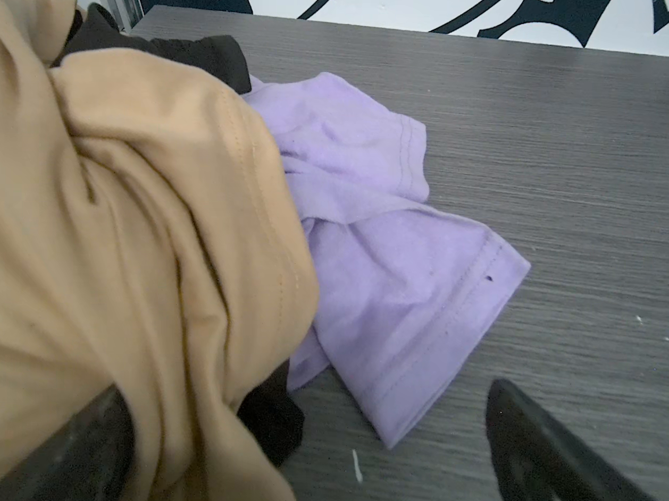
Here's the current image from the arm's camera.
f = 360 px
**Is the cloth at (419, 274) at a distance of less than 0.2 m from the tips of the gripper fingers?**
Yes.

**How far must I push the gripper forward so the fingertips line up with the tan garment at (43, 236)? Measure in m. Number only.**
0.010

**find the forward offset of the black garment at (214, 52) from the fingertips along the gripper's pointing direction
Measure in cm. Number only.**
14.9

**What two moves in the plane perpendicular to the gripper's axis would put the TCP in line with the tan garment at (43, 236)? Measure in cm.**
6.0 to the left; 4.3 up

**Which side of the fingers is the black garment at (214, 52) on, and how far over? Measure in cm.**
4.8 to the left

